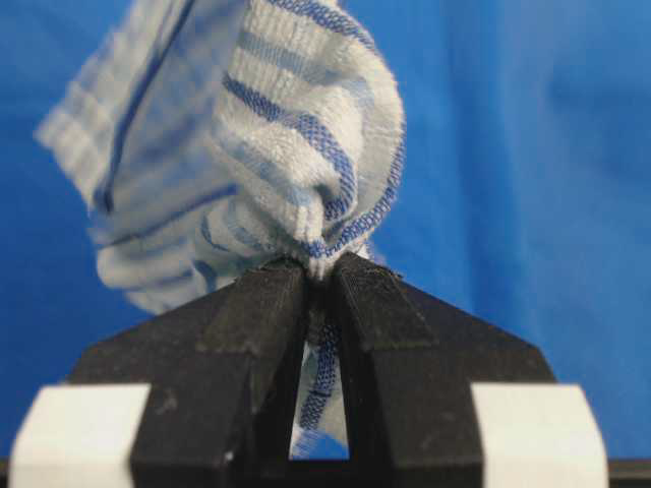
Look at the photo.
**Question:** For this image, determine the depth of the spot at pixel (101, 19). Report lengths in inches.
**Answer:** ~15.6 inches

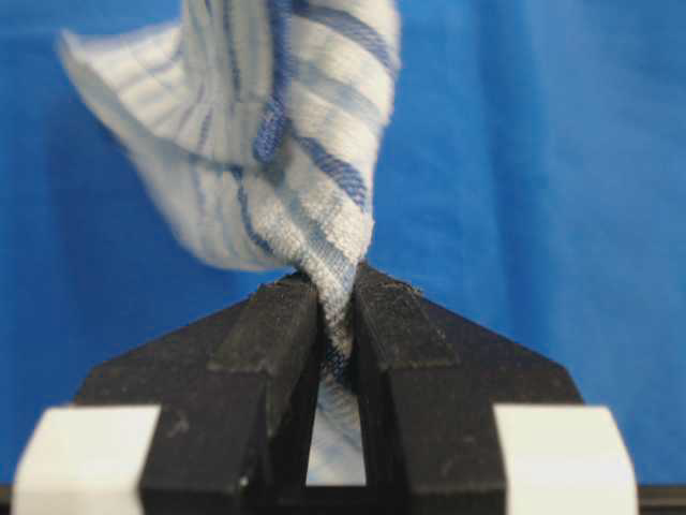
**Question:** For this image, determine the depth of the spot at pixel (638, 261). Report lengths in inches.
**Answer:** ~13.8 inches

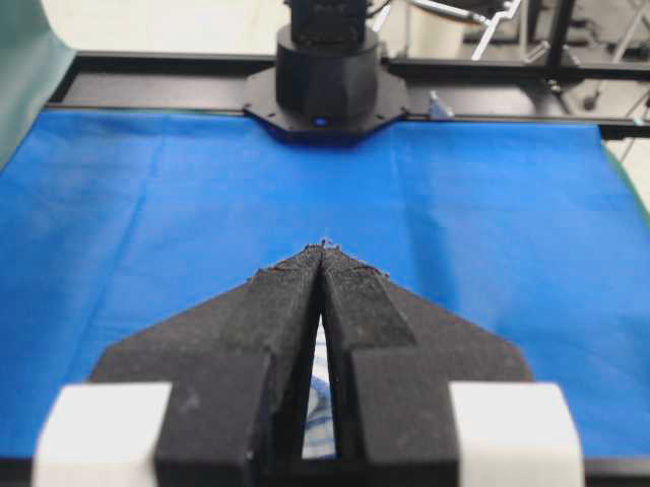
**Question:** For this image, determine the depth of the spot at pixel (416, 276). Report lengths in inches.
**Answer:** ~22.9 inches

